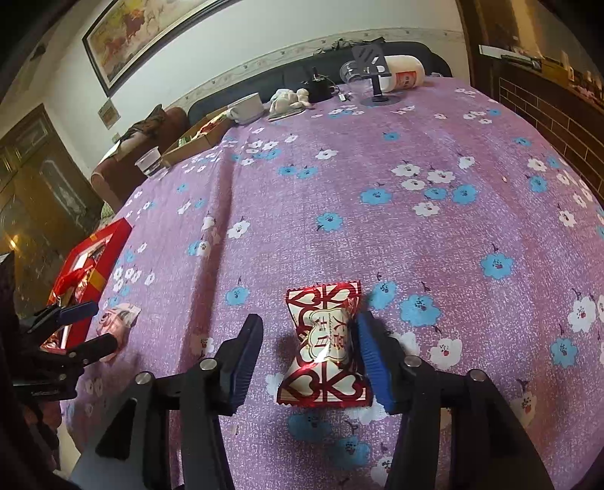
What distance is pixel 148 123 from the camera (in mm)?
1113

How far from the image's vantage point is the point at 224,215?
0.235 metres

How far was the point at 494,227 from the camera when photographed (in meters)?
0.127

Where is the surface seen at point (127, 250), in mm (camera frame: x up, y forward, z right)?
(16, 291, -292)

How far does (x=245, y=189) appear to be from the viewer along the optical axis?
0.866 feet

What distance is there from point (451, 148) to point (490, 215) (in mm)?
108

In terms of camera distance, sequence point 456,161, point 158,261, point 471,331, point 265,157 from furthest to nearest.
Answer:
point 265,157, point 158,261, point 456,161, point 471,331

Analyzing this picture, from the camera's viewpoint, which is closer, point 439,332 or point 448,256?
point 439,332

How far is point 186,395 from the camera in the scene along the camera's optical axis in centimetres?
5.9

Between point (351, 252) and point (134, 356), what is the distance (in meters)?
0.212

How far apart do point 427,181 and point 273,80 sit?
1494mm

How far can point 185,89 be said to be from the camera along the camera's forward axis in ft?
4.410

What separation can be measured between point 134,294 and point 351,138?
1.082 ft

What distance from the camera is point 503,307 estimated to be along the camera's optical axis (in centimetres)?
9.6

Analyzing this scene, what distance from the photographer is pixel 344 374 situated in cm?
9.5

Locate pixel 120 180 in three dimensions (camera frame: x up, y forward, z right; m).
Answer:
(0.494, 1.031, -1.166)

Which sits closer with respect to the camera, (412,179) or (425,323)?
(425,323)

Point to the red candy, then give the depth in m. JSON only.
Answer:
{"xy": [327, 343], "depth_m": 0.104}
